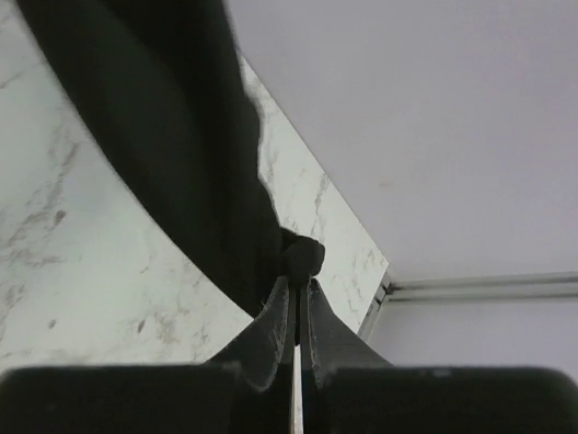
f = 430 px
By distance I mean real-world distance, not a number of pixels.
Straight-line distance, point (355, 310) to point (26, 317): 17.1 in.
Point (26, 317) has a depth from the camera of 14.3 in.
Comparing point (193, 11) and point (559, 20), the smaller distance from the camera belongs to point (193, 11).
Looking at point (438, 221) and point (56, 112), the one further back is point (438, 221).
